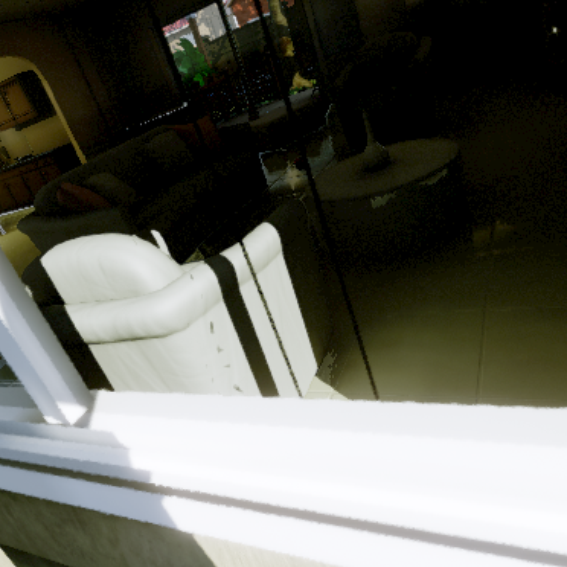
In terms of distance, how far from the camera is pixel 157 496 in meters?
0.59

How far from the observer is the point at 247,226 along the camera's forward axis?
3.92m

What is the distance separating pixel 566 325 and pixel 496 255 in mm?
624

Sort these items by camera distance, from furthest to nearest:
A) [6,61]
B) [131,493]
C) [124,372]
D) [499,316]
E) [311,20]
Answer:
[6,61], [311,20], [499,316], [124,372], [131,493]

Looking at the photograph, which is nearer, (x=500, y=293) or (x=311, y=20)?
(x=500, y=293)

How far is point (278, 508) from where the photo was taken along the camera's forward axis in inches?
20.3

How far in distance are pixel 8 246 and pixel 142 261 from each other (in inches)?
254

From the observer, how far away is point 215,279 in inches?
49.5

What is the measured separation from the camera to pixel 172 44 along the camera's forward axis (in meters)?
56.2

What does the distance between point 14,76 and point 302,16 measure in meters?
5.11

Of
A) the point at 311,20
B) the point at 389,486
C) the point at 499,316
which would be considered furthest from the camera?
the point at 311,20

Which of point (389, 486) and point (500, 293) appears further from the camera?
point (500, 293)

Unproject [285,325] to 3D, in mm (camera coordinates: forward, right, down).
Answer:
(1639, 2, 141)

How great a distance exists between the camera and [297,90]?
14878 millimetres

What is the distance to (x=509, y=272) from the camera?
2.19m

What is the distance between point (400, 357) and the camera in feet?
6.25

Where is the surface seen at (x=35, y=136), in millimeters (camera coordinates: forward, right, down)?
(9406, -4956, -2929)

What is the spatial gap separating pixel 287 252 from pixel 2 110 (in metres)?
9.50

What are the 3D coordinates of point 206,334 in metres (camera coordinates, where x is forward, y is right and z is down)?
(1.27, -0.21, 0.13)

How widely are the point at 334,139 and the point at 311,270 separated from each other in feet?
13.7

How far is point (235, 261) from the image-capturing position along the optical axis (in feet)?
4.41

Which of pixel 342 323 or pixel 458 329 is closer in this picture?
pixel 458 329

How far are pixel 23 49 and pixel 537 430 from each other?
895 cm
